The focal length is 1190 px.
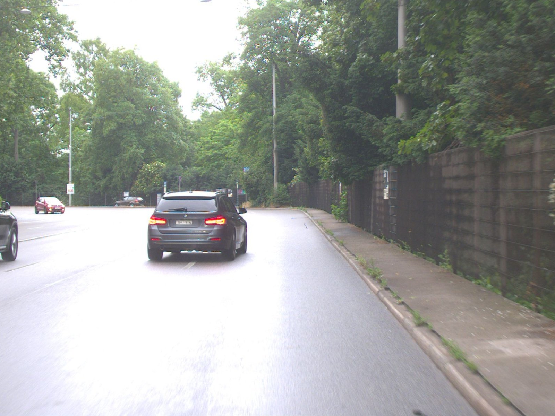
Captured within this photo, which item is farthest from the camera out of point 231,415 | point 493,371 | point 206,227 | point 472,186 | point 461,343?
point 206,227

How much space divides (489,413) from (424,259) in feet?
47.0

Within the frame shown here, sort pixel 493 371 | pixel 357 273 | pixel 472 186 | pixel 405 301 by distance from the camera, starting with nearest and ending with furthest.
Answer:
pixel 493 371 → pixel 405 301 → pixel 472 186 → pixel 357 273

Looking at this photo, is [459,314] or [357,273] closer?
[459,314]

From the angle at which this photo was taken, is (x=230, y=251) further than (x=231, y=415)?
Yes

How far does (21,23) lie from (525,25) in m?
57.2

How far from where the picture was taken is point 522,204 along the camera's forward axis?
45.0ft

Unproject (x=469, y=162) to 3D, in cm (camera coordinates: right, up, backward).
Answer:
(289, 68, -1792)

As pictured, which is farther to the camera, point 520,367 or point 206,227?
point 206,227

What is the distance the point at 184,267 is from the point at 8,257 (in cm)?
410

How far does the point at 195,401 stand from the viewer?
28.3 feet

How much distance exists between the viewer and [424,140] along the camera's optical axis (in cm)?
2259

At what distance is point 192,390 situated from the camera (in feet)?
29.3

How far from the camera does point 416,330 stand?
40.3 ft

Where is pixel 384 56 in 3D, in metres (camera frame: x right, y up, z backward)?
(2.98, 4.22, -33.28)

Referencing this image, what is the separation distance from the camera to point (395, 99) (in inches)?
1340

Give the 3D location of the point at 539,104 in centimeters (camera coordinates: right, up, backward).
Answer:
(371, 145, -1679)

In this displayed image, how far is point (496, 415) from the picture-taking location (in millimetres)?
7593

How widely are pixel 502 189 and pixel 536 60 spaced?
165 centimetres

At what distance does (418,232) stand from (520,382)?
16.2 m

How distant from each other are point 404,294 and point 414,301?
99cm

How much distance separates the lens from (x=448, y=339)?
36.0 feet

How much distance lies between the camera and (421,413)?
26.9 ft
